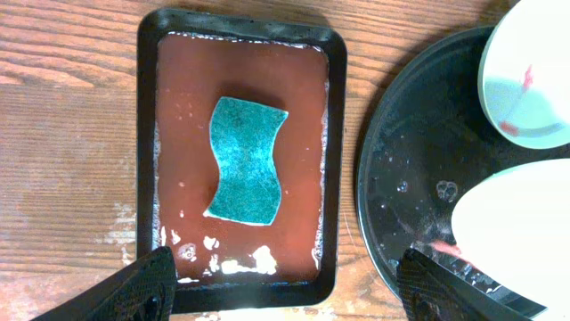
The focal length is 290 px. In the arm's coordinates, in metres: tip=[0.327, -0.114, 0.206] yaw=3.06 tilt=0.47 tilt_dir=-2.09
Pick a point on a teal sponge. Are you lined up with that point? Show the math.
Teal sponge: at (247, 160)
Going straight down, the gripper lands at: (244, 186)
Gap right in the picture ~ 0.002 m
Gap up in the picture ~ 0.025 m
Picture right, in the arm's axes = (cos(yaw), sin(yaw)) = (cos(3.06), sin(3.06)) = (-0.997, 0.082)
Picture up, in the arm's axes = (-sin(yaw), cos(yaw)) = (-0.082, -0.997)
Move = gap right * picture right + gap up * picture up = 0.002 * (-0.997, 0.082) + 0.025 * (-0.082, -0.997) = (-0.004, -0.025) m
Goal = tip + move = (0.327, -0.114) + (-0.004, -0.025) = (0.323, -0.139) m
Length of the move = sqrt((-0.004)**2 + (-0.025)**2) = 0.025 m
Lined up (within 0.02 m)? 0.025 >= 0.02, so no
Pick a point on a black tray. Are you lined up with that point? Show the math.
Black tray: at (419, 160)
Going straight down, the gripper lands at: (244, 186)
Gap right in the picture ~ 0.199 m
Gap up in the picture ~ 0.026 m
Picture right, in the arm's axes = (cos(yaw), sin(yaw)) = (cos(3.06), sin(3.06)) = (-0.997, 0.082)
Picture up, in the arm's axes = (-sin(yaw), cos(yaw)) = (-0.082, -0.997)
Move = gap right * picture right + gap up * picture up = 0.199 * (-0.997, 0.082) + 0.026 * (-0.082, -0.997) = (-0.201, -0.010) m
Goal = tip + move = (0.327, -0.114) + (-0.201, -0.010) = (0.126, -0.124) m
Length of the move = sqrt((-0.201)**2 + (-0.010)**2) = 0.201 m
Lined up (within 0.02 m)? 0.201 >= 0.02, so no
